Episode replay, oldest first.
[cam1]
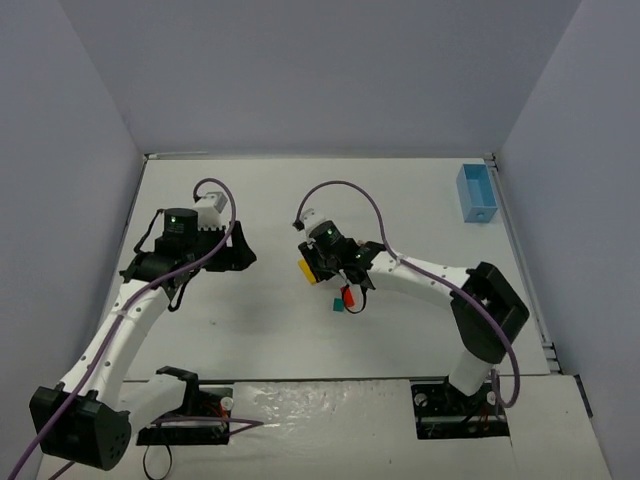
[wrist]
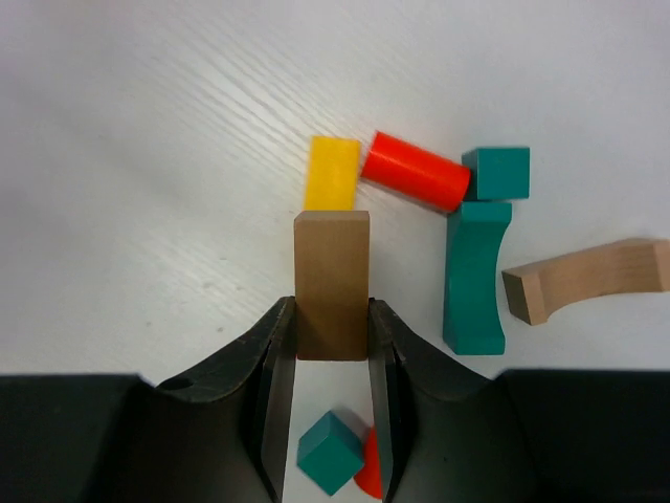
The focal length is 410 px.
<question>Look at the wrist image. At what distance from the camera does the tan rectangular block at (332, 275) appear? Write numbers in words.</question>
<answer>Five inches.</answer>
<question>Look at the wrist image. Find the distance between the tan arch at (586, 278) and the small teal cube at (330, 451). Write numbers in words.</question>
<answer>Six inches.</answer>
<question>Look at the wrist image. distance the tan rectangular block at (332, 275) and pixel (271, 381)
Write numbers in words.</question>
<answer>Two inches.</answer>
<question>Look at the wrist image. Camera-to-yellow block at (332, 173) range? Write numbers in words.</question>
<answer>Eight inches.</answer>
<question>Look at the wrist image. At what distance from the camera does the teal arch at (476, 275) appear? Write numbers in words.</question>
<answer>Eight inches.</answer>
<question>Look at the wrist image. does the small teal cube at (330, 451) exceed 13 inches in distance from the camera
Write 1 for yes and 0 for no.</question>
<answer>0</answer>
